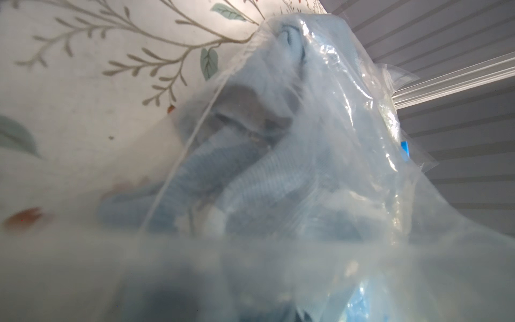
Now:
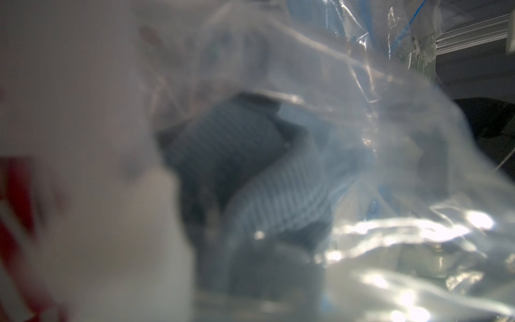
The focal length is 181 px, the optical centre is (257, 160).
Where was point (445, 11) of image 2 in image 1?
[393, 73]
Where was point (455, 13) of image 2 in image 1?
[402, 74]
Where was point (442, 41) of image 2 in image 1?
[396, 98]
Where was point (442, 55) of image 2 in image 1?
[400, 110]
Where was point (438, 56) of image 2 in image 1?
[396, 111]
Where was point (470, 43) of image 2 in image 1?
[422, 99]
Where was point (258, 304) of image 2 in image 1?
moved
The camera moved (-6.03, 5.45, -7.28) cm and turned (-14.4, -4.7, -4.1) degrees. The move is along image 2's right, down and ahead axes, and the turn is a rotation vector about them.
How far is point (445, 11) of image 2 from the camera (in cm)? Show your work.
In image 1: (393, 73)
Lens distortion: small, but non-square pixels can throw off triangulation
Depth: about 42.6 cm
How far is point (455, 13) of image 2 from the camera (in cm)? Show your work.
In image 1: (402, 74)
Lens distortion: small, but non-square pixels can throw off triangulation
Depth: about 43.0 cm
